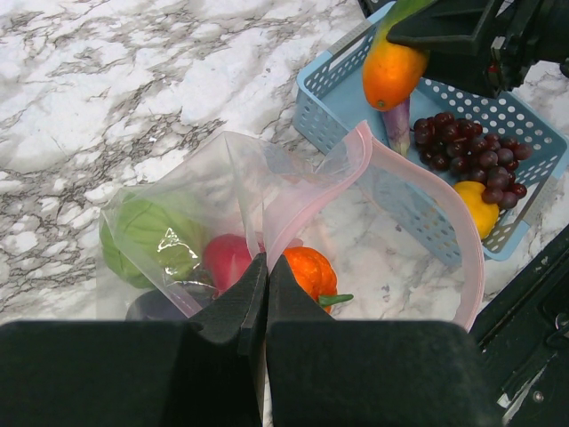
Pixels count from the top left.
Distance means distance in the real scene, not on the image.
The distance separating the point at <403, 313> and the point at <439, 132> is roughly 230 mm.
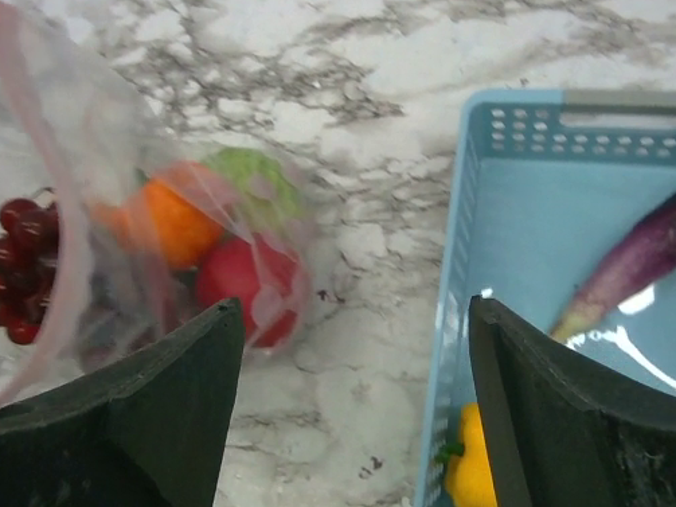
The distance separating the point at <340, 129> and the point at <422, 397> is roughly 239 mm.
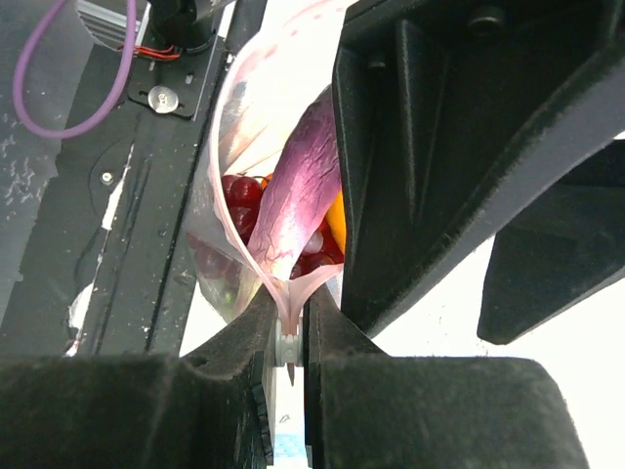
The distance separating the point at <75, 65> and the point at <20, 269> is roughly 207 mm.
